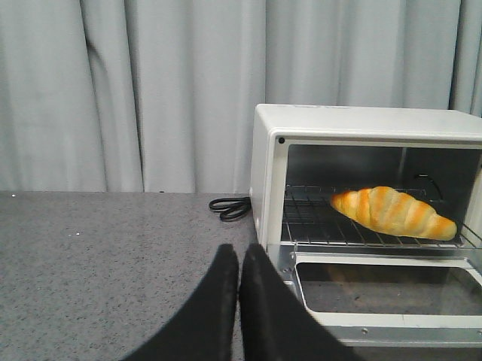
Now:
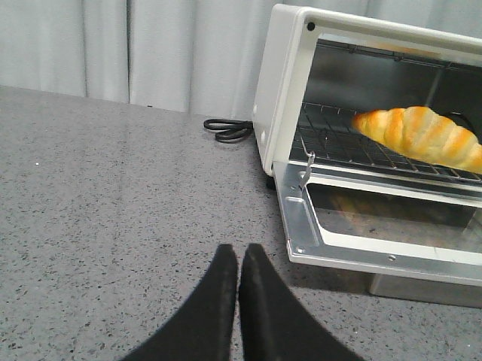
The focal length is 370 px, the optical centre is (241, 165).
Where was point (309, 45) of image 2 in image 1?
[282, 153]
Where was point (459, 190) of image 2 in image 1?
[430, 252]
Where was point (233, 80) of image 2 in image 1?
[231, 161]
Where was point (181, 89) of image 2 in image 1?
[187, 174]
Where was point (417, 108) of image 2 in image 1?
[380, 189]
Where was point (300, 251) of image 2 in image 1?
hidden
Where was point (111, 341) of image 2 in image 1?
out of view
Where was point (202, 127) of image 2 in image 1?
[208, 208]
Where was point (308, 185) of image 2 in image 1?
[297, 265]
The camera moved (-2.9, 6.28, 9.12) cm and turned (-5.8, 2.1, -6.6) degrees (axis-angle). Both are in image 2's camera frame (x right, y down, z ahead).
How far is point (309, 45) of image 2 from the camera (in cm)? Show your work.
Match in image 1: (282, 153)
Lens distortion: small
Corrected for the turn = (282, 153) rotated by (5.8, -2.1, 6.6) degrees = (272, 119)
Shift in y = 119 − 45 = 74 px
Pixels from centre = 119 − 165 = -46 px
Depth = (focal length × move down − pixels from centre × move ahead) ÷ shift = (370 × 6.28 − (-46) × 9.12) ÷ 74 = (2323.6 − (-419.52)) ÷ 74 = 2743.12 ÷ 74 = 37.1 cm
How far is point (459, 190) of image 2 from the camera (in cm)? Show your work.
Match in image 1: (430, 252)
Lens distortion: small
Corrected for the turn = (430, 252) rotated by (5.8, -2.1, 6.6) degrees = (401, 232)
Shift in x = 401 − 459 = -58 px
Pixels from centre = 401 − 241 = 160 px
Depth = (focal length × move right − pixels from centre × move ahead) ÷ shift = (370 × (-2.9) − 160 × 9.12) ÷ (-58) = (-1073 − 1459.2) ÷ (-58) = -2532.2 ÷ (-58) = 43.7 cm
